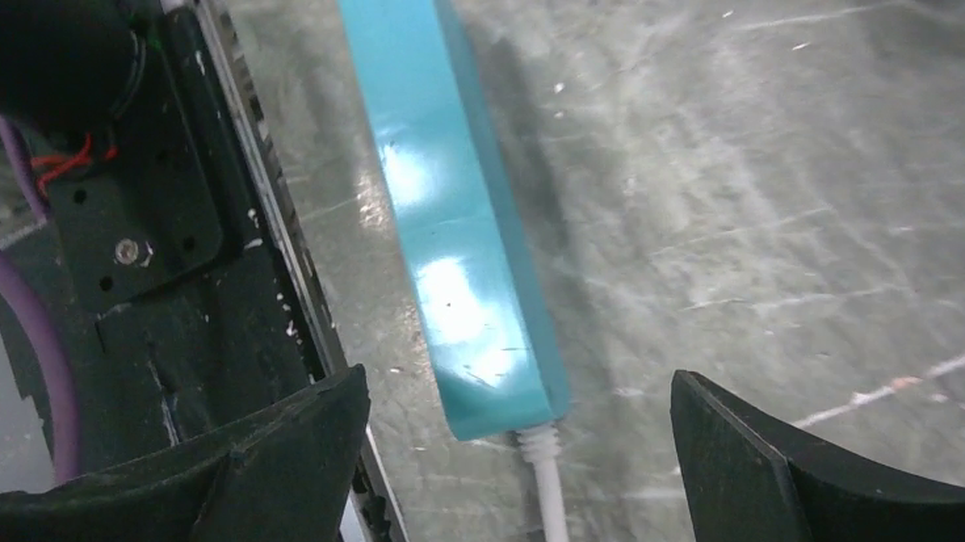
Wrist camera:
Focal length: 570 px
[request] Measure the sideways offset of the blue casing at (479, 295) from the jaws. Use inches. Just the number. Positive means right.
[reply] -0.5
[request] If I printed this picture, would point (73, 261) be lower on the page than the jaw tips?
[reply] no
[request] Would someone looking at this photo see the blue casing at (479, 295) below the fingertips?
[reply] no
